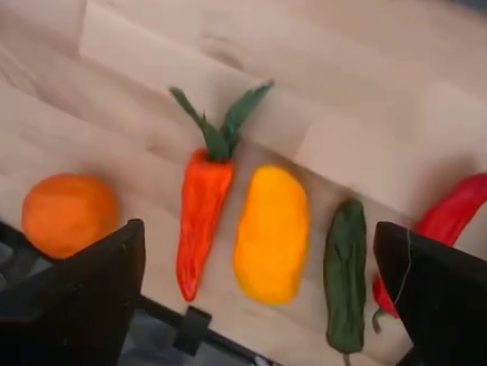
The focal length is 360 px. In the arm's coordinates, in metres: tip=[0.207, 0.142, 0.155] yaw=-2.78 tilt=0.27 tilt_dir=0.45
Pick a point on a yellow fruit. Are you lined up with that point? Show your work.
Yellow fruit: pixel (270, 232)
Spot straight below the gripper: (310, 114)
Error right in the image: about -0.018 m
Error up in the image: about -0.072 m
Image right, in the arm's axes = (cos(yaw), sin(yaw)) = (cos(-2.78), sin(-2.78)) = (-0.935, -0.354)
Image up, in the arm's axes = (-sin(yaw), cos(yaw)) = (0.354, -0.935)
Move = error right * image right + error up * image up = -0.018 * (-0.935, -0.354) + (-0.072) * (0.354, -0.935) = (-0.009, 0.074) m
Target = tip + move = (0.207, 0.142) + (-0.009, 0.074) = (0.198, 0.216) m
Distance to move = sqrt((-0.009)^2 + 0.074^2) = 0.075 m
Lined up (within 0.02 m)? 0.075 >= 0.02, so no
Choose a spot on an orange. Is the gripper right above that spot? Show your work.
Orange: pixel (69, 212)
Spot straight below the gripper: (310, 114)
Error right in the image: about -0.168 m
Error up in the image: about -0.071 m
Image right, in the arm's axes = (cos(yaw), sin(yaw)) = (cos(-2.78), sin(-2.78)) = (-0.935, -0.354)
Image up, in the arm's axes = (-sin(yaw), cos(yaw)) = (0.354, -0.935)
Move = error right * image right + error up * image up = -0.168 * (-0.935, -0.354) + (-0.071) * (0.354, -0.935) = (0.132, 0.126) m
Target = tip + move = (0.207, 0.142) + (0.132, 0.126) = (0.339, 0.268) m
Distance to move = sqrt(0.132^2 + 0.126^2) = 0.182 m
Lined up (within 0.02 m)? 0.182 >= 0.02, so no
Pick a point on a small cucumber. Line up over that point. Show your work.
Small cucumber: pixel (346, 271)
Spot straight below the gripper: (310, 114)
Error right in the image: about 0.038 m
Error up in the image: about -0.113 m
Image right, in the arm's axes = (cos(yaw), sin(yaw)) = (cos(-2.78), sin(-2.78)) = (-0.935, -0.354)
Image up, in the arm's axes = (-sin(yaw), cos(yaw)) = (0.354, -0.935)
Move = error right * image right + error up * image up = 0.038 * (-0.935, -0.354) + (-0.113) * (0.354, -0.935) = (-0.076, 0.092) m
Target = tip + move = (0.207, 0.142) + (-0.076, 0.092) = (0.131, 0.234) m
Distance to move = sqrt((-0.076)^2 + 0.092^2) = 0.119 m
Already lined up (within 0.02 m)? 0.119 >= 0.02, so no
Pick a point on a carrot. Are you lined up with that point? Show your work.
Carrot: pixel (202, 203)
Spot straight below the gripper: (310, 114)
Error right in the image: about -0.071 m
Error up in the image: about -0.064 m
Image right, in the arm's axes = (cos(yaw), sin(yaw)) = (cos(-2.78), sin(-2.78)) = (-0.935, -0.354)
Image up, in the arm's axes = (-sin(yaw), cos(yaw)) = (0.354, -0.935)
Move = error right * image right + error up * image up = -0.071 * (-0.935, -0.354) + (-0.064) * (0.354, -0.935) = (0.044, 0.085) m
Target = tip + move = (0.207, 0.142) + (0.044, 0.085) = (0.251, 0.227) m
Distance to move = sqrt(0.044^2 + 0.085^2) = 0.096 m
Lined up (within 0.02 m)? 0.096 >= 0.02, so no
